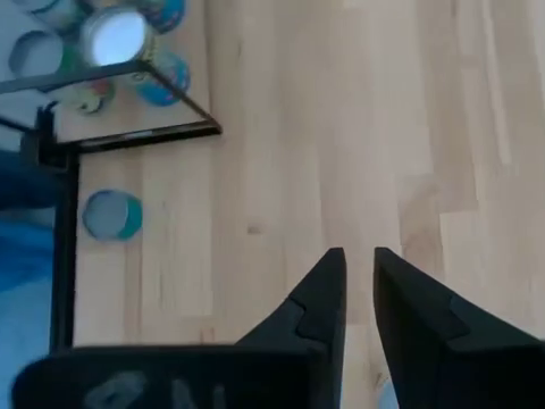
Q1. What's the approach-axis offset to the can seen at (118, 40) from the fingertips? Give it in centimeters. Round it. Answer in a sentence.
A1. Ignoring sideways offset, the can seen at (118, 40) is ahead of the fingertips along the gripper's pointing direction by 30 centimeters.

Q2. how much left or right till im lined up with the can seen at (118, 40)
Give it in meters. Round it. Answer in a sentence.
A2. Compared with the fingertips, the can seen at (118, 40) sits off to the side by 0.22 meters left.

